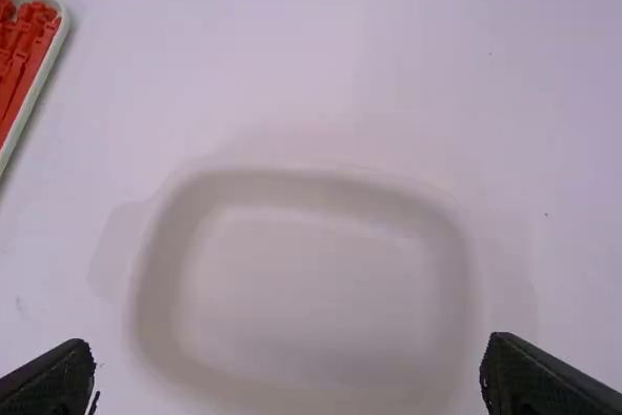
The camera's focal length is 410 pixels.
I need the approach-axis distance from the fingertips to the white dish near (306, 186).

16.8 cm.

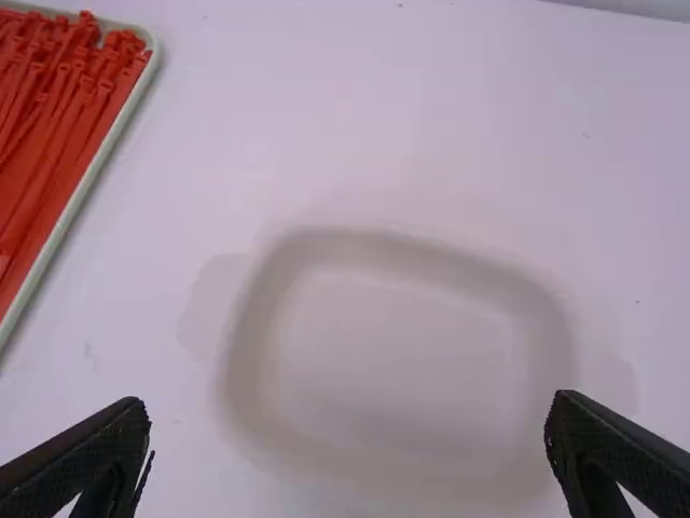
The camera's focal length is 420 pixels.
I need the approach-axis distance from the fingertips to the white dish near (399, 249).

16.6 cm.

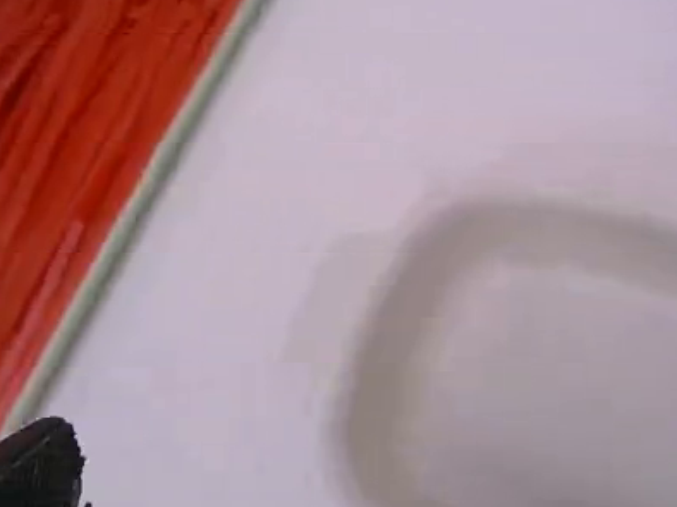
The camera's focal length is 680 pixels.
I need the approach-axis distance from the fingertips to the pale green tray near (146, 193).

23.5 cm.

